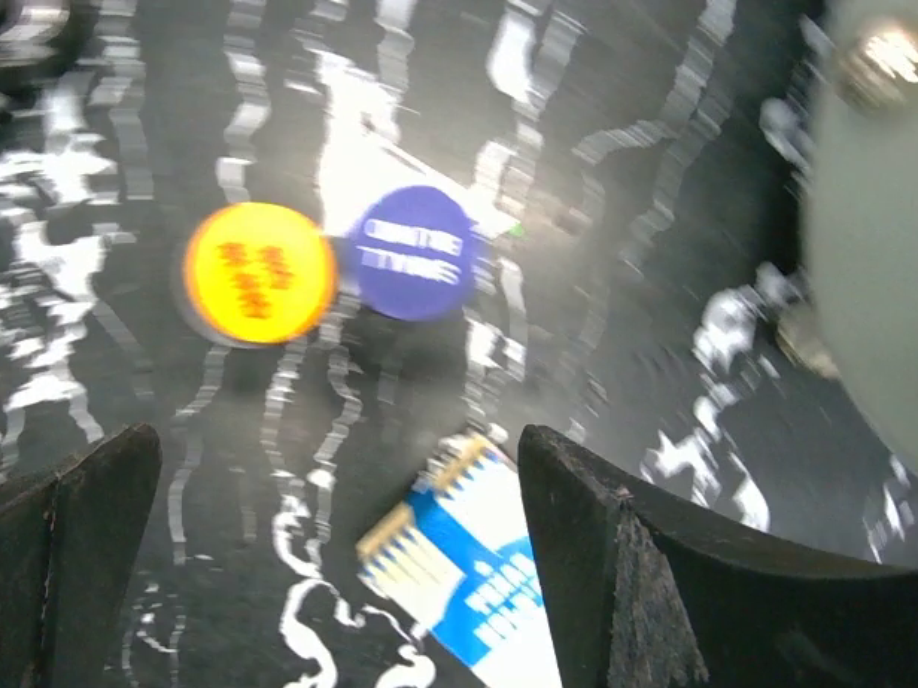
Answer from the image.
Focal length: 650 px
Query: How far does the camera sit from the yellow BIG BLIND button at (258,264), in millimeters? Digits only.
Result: 226
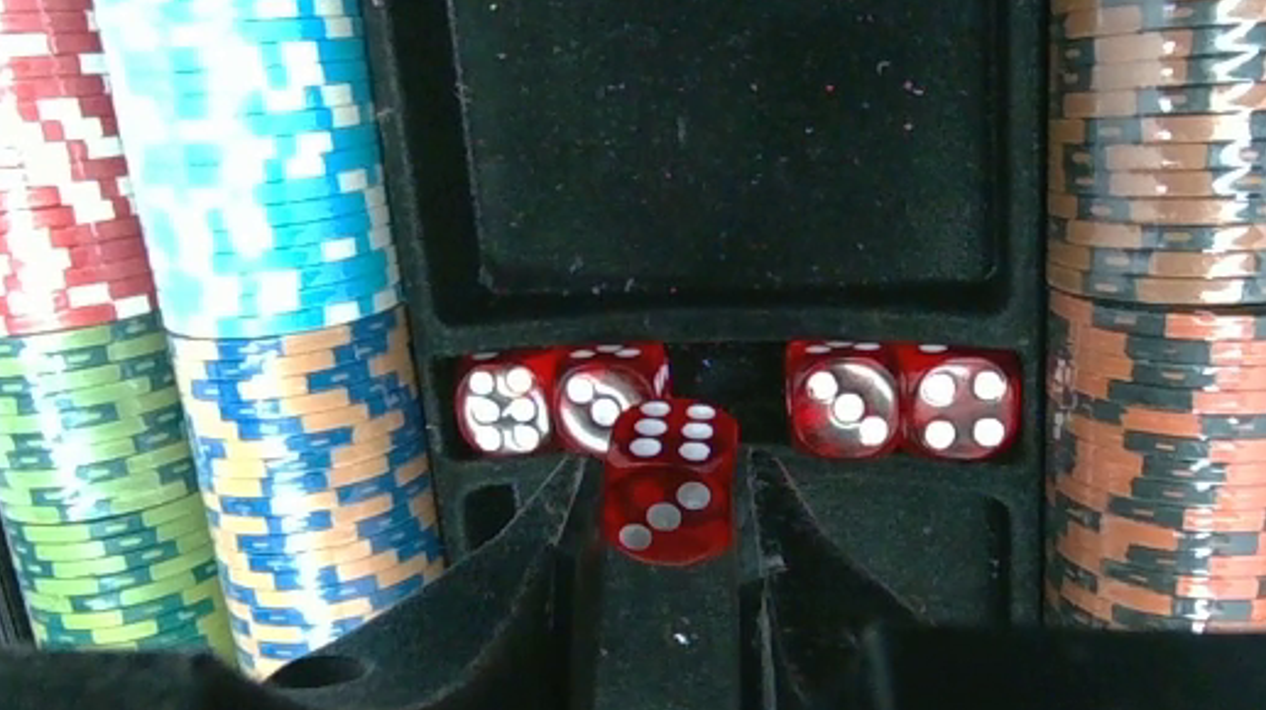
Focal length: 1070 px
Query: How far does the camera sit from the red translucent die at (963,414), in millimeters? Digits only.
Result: 164
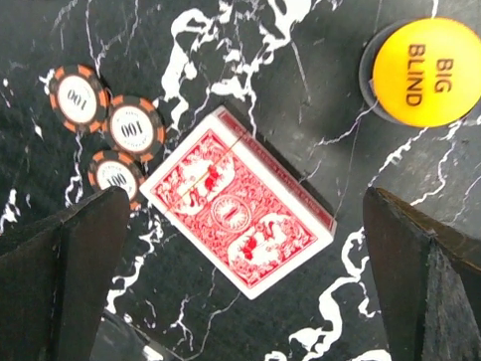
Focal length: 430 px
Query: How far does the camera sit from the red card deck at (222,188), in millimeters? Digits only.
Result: 227
